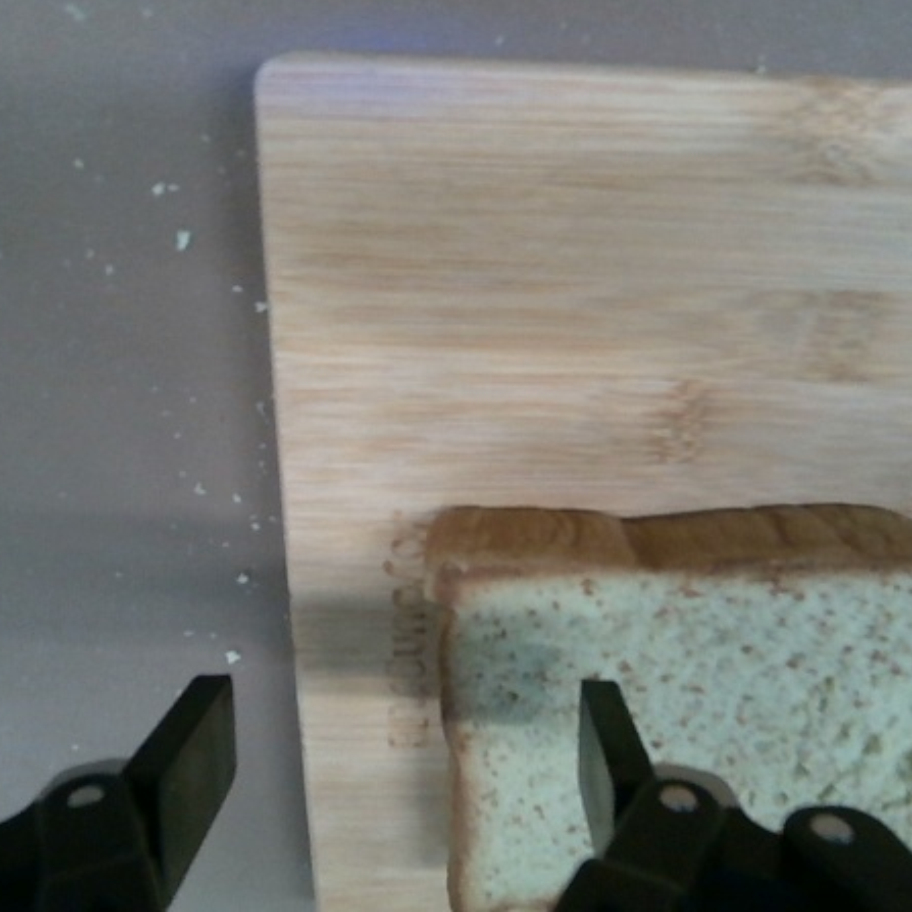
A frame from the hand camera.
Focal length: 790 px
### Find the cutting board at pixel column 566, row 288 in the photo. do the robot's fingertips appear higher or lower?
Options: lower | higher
lower

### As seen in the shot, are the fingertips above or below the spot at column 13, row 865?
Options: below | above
above

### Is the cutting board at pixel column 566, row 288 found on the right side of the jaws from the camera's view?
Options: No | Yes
Yes

